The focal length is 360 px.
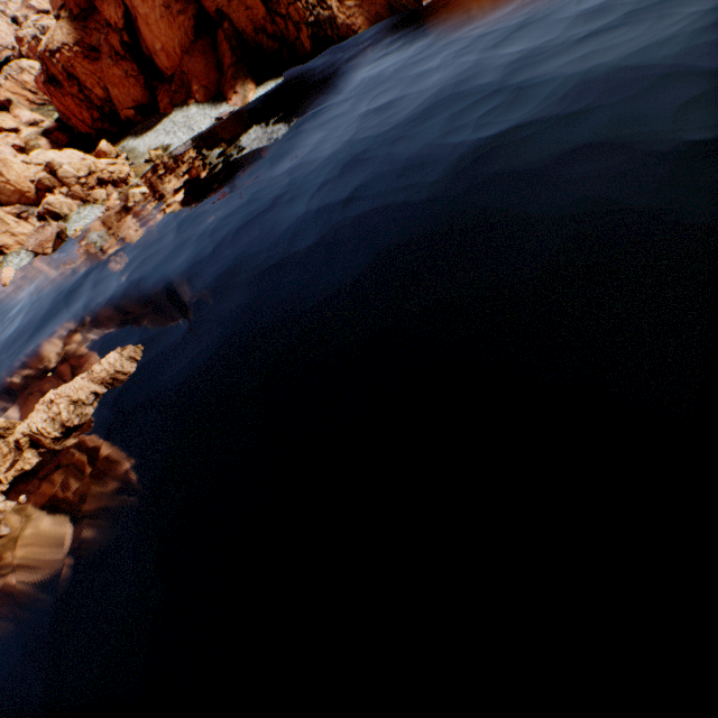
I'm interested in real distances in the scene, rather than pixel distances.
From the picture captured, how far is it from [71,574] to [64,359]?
13.4 m

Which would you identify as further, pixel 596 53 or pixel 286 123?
pixel 286 123

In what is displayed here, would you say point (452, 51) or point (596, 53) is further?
point (452, 51)

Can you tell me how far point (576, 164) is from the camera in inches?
500

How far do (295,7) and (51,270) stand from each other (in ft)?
131

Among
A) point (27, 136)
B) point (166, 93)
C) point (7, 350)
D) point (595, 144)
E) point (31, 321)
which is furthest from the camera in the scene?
point (27, 136)

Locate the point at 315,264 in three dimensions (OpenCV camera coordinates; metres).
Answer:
(-1.86, -4.08, 15.46)

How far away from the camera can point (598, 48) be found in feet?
56.3

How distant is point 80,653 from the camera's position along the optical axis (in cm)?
882

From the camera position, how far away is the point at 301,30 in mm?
43125

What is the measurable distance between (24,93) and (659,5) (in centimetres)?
10382

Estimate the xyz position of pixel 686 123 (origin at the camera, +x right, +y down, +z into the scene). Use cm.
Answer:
(1067, -767, 1171)

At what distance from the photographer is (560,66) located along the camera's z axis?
57.7 ft

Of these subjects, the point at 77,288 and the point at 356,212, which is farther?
the point at 77,288

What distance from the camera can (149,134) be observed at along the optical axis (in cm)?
5050

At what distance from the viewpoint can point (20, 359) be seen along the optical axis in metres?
22.2

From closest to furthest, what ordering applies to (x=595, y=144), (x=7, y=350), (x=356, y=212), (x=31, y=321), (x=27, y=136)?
1. (x=595, y=144)
2. (x=356, y=212)
3. (x=7, y=350)
4. (x=31, y=321)
5. (x=27, y=136)

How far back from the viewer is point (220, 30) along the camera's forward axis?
45.3 meters

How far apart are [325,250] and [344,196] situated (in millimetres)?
4240

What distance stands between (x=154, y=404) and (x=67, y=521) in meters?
4.47

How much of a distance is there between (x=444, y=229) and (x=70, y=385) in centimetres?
1741

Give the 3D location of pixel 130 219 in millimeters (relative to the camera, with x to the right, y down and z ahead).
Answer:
(-20608, -12608, 32406)

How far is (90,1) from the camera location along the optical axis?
176 ft
